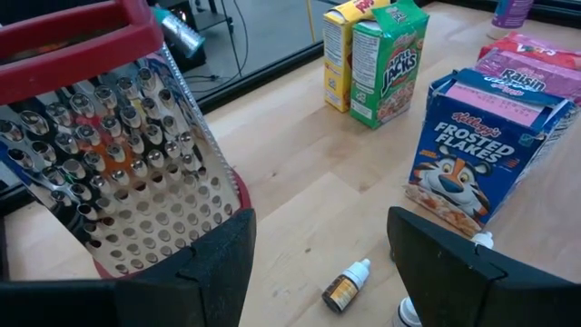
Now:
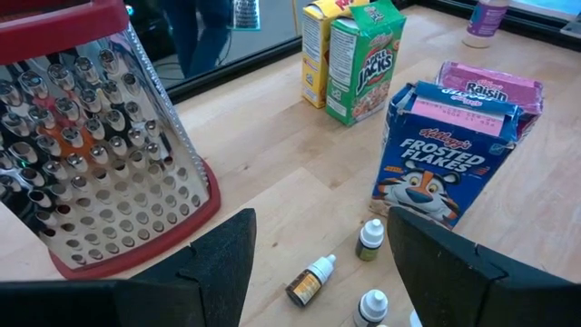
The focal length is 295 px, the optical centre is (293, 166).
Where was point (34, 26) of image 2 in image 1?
[83, 52]
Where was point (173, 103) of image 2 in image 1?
[203, 114]
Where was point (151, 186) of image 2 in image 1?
[186, 197]
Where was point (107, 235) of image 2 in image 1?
[147, 245]
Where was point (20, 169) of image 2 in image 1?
[71, 185]
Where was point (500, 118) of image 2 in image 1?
[537, 109]
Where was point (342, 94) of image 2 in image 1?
[367, 96]
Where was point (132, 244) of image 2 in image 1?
[169, 253]
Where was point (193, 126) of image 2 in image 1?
[221, 136]
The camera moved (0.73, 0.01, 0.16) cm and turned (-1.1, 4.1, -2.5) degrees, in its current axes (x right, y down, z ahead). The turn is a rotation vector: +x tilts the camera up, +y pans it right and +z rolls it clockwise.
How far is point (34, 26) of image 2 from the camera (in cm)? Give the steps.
Match in image 1: (83, 52)
Lens distortion: small
Corrected for the turn = (83, 52) rotated by (1.1, -4.1, 2.5) degrees = (53, 29)
Shift in x = 53 − 34 = 19 px
Pixels from centre = 53 − 293 = -240 px
Depth = (focal length × move right − pixels from centre × move ahead) / shift = (295 × 0.73 − (-240) × 0.16) / 19 = (215.35 − (-38.4)) / 19 = 253.75 / 19 = 13.4 cm
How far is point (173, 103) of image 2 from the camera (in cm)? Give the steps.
Match in image 1: (203, 114)
Lens distortion: small
Corrected for the turn = (203, 114) rotated by (1.1, -4.1, 2.5) degrees = (182, 102)
Shift in x = 182 − 173 = 9 px, too small to triangulate
Depth by eye ≈ 41.2 cm
